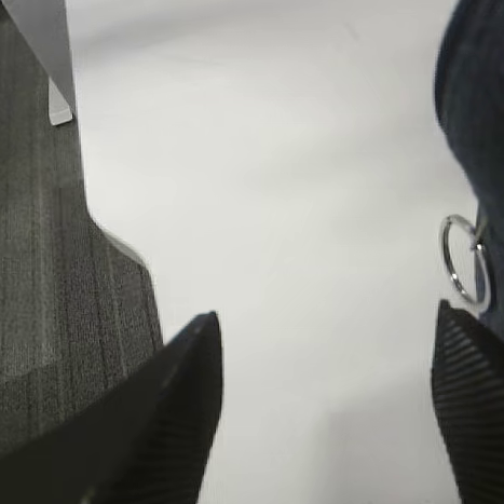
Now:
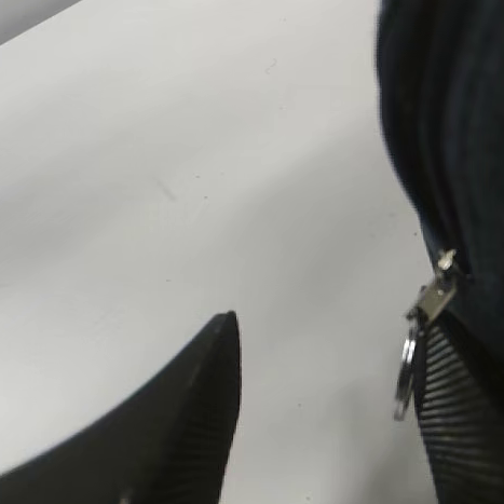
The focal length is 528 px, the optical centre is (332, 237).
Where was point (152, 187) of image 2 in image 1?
[337, 27]
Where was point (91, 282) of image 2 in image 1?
[281, 80]
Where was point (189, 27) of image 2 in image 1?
out of view
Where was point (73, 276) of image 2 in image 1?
[268, 73]
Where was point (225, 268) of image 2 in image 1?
[385, 97]
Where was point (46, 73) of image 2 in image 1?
out of view
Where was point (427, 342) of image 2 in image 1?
on the gripper
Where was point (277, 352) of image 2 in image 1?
[414, 158]
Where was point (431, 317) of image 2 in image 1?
on the gripper
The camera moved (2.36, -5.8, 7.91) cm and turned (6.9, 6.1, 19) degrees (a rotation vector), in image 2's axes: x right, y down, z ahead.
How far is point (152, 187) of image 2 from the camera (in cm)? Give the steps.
Match in image 1: (337, 27)
Lens distortion: small
With the camera's turn undone = (337, 27) rotated by (-6.9, -6.1, -19) degrees = (226, 113)
Parallax in x = 226 − 152 = 74 px
Pixels from centre = 226 − 332 = -106 px
Depth = (focal length × move right − pixels from centre × move ahead) ÷ parallax = (528 × 2.36 − (-106) × 7.91) ÷ 74 = (1246.08 − (-838.46)) ÷ 74 = 2084.54 ÷ 74 = 28.2 cm
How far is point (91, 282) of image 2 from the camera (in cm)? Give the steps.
Match in image 1: (281, 80)
Lens distortion: small
With the camera's turn undone = (281, 80) rotated by (-6.9, -6.1, -19) degrees = (188, 178)
Parallax in y = 178 − 282 = -104 px
Pixels from centre = 178 − 237 = -59 px
Depth = (focal length × move down − pixels from centre × move ahead) ÷ parallax = (528 × (-5.8) − (-59) × 7.91) ÷ (-104) = (-3062.4 − (-466.69)) ÷ (-104) = -2595.71 ÷ (-104) = 25.0 cm
